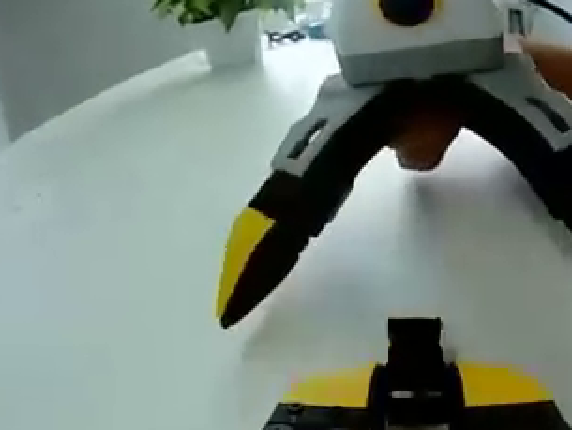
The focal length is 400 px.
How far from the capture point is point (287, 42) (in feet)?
3.815

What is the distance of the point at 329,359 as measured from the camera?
0.504 ft

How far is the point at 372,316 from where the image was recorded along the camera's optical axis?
0.550 ft

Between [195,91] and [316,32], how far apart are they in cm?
62.1

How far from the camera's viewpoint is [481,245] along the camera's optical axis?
187 millimetres

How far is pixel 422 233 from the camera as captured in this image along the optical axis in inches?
8.25

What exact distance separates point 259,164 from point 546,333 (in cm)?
26.3

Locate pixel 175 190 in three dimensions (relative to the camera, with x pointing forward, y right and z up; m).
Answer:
(0.333, -0.096, 0.019)

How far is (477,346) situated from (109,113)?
2.573ft

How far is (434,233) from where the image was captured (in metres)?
0.207

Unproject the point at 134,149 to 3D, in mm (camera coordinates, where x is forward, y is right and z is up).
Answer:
(472, -196, 75)

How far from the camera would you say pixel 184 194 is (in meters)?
0.323

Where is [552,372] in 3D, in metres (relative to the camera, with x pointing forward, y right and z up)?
(0.114, 0.093, -0.062)

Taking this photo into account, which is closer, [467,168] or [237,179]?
[467,168]

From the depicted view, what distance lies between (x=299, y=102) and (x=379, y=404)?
1.464 feet

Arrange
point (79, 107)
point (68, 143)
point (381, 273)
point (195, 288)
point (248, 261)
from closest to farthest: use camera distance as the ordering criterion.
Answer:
1. point (248, 261)
2. point (381, 273)
3. point (195, 288)
4. point (68, 143)
5. point (79, 107)

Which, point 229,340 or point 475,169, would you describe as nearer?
point 229,340

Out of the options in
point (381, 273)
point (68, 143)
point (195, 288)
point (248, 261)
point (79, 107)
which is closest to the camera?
point (248, 261)

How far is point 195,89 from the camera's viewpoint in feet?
2.399

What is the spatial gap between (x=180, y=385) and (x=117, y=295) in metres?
0.090

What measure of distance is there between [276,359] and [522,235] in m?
0.140

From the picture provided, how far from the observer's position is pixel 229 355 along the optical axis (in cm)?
16.7

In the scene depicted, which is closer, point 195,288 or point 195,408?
point 195,408
